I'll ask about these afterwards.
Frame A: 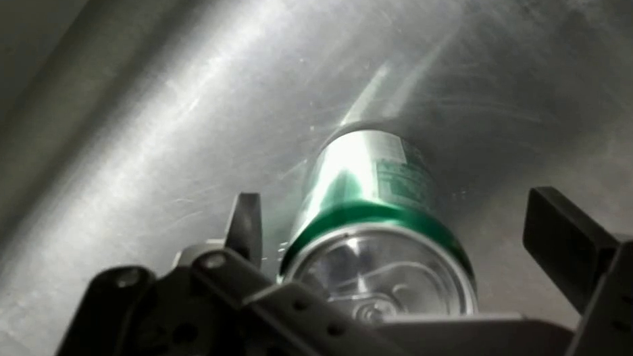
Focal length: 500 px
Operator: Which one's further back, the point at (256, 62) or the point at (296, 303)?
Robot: the point at (256, 62)
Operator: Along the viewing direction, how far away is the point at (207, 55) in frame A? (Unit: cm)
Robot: about 20.8 centimeters
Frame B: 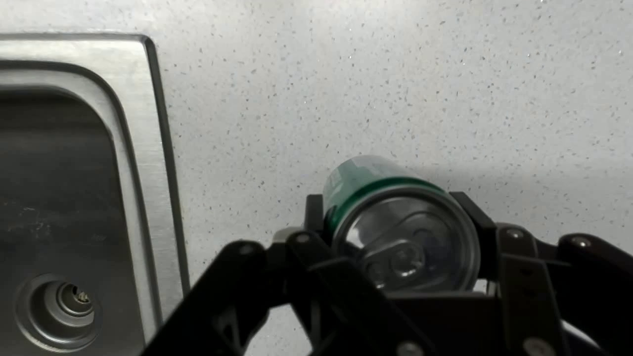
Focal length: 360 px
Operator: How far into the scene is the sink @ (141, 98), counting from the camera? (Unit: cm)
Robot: about 28.4 centimeters
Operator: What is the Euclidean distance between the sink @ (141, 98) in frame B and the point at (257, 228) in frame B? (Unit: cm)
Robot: about 14.1 centimeters
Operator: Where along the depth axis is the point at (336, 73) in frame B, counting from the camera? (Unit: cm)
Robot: about 28.8 centimeters
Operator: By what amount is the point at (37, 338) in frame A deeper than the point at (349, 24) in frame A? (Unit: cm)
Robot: about 5.6 centimeters
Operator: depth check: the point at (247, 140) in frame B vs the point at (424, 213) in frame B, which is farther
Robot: the point at (247, 140) in frame B
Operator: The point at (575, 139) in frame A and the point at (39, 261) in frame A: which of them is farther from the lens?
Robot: the point at (39, 261) in frame A
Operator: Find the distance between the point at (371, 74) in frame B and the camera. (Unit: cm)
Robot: about 28.9 centimeters
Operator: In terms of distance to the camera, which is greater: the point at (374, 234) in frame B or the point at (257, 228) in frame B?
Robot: the point at (257, 228) in frame B
